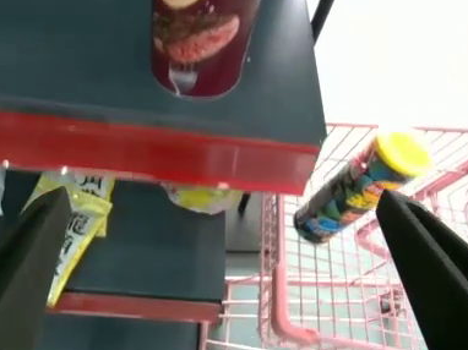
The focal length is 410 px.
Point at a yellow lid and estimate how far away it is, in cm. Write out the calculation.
Location: (403, 153)
Edges: (383, 132), (424, 173)
Size in pixels = √((424 - 383)² + (173 - 132)²) = 58 px
True size ≈ 6.2 cm
Depth = focal length × true size / size in pixels = 410 × 6.2 / 58 = 43.8 cm
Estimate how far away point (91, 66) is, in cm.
28.1
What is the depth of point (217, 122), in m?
0.267
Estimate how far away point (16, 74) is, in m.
0.270
